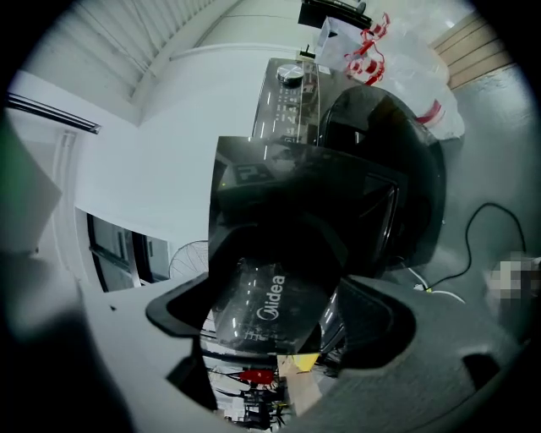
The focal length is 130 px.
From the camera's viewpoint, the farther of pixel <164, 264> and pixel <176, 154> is pixel <164, 264>.
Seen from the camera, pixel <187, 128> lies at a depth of 88.8 cm.
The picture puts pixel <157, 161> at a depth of 88.5 cm.
